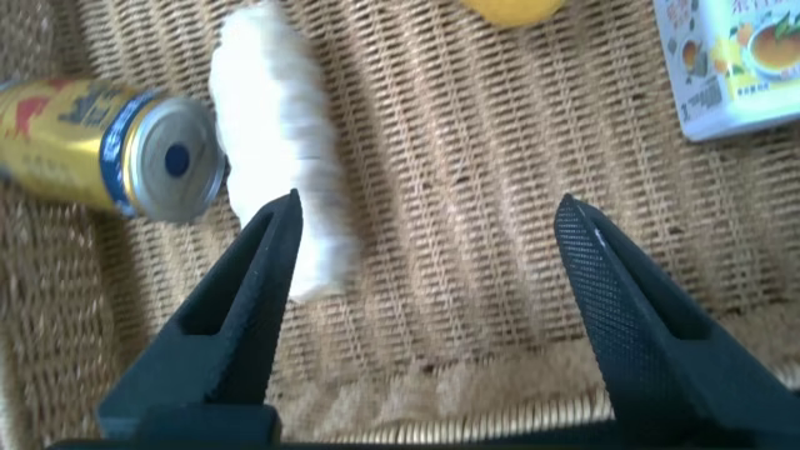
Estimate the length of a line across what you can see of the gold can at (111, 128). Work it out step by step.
Physical size ~ 5.9 cm
Opposite edges: (96, 207), (120, 85)
Apparent size = sqrt((120 - 96)**2 + (207 - 85)**2) = 124 px
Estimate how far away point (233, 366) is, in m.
0.077
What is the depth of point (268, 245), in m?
0.100
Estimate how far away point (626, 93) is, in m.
0.203
